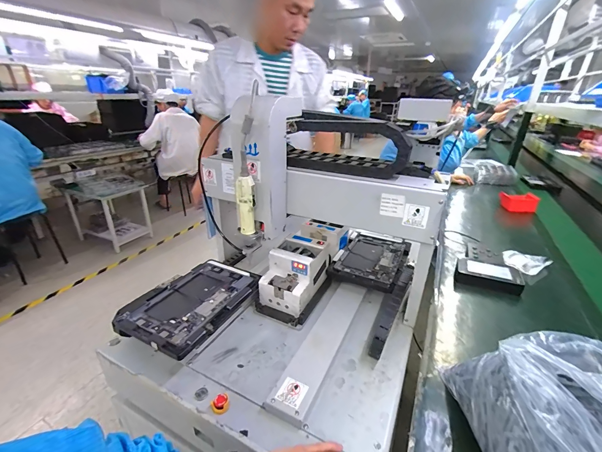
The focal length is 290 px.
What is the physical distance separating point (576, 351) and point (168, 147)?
9.160ft

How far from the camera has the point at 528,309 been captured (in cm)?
76.1

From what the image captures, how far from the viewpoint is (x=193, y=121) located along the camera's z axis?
2295 mm

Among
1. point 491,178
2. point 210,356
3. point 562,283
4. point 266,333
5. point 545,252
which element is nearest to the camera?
point 210,356

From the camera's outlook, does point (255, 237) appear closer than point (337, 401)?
No

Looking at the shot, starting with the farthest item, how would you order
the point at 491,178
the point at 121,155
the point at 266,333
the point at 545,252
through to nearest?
the point at 121,155 → the point at 491,178 → the point at 545,252 → the point at 266,333

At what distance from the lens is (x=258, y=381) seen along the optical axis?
1.924 ft

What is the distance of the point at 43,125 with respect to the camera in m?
2.020

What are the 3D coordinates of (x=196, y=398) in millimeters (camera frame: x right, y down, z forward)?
(-201, 333, 555)

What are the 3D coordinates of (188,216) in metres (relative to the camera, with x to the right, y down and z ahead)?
(-1.088, -0.092, 2.772)

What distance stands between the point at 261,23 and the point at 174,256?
5.544 feet

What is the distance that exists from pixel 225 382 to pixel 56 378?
118.9cm

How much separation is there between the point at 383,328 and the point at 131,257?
193.8 centimetres

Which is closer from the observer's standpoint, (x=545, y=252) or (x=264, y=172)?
(x=264, y=172)

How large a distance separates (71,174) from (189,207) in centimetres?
93.7

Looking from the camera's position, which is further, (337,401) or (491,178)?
(491,178)

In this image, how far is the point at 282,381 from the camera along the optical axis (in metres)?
0.565

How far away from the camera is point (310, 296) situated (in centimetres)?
74.8

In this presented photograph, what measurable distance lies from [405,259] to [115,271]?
1.843 meters

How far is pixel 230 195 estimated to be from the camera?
83.9 cm

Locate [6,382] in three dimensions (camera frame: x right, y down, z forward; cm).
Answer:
(-123.5, 65.7, 120.8)

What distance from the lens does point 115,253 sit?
2118 millimetres

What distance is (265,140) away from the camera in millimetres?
626
